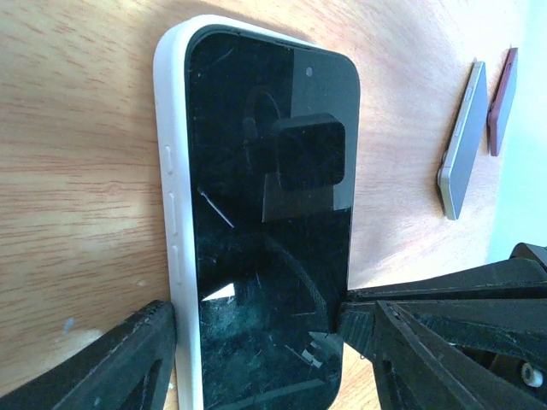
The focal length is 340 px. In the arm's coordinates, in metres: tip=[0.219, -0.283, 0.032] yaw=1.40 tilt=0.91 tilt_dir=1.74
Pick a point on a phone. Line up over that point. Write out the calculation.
Phone: at (257, 106)
Going straight down, the gripper lands at: (243, 307)
Error right in the image ≈ 0.004 m
Error up in the image ≈ 0.060 m
Image right, in the arm's axes = (cos(yaw), sin(yaw)) = (cos(1.40), sin(1.40)) = (0.170, 0.985)
Image up, in the arm's axes = (-sin(yaw), cos(yaw)) = (-0.985, 0.170)
Move = error right * image right + error up * image up = 0.004 * (0.170, 0.985) + 0.060 * (-0.985, 0.170) = (-0.058, 0.014) m
New position = tip + move = (0.219, -0.283) + (-0.058, 0.014) = (0.161, -0.269) m
Length of the move = sqrt((-0.058)^2 + 0.014^2) = 0.060 m
Lined up before moving (within 0.02 m)? 0.060 >= 0.02, so no
